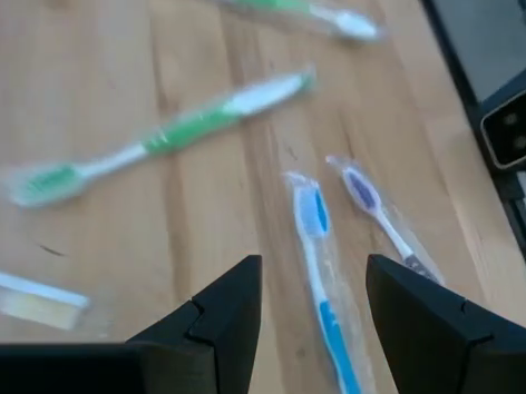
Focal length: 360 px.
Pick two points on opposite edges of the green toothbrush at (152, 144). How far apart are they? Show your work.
Actual size ≈ 19.0 cm
Edge pixels: (11, 199), (312, 82)
Size in the image = √((312 − 11)² + (199 − 82)²) = 323 px
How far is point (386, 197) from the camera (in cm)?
23.4
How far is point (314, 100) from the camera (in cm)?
24.6
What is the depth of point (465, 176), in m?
0.260
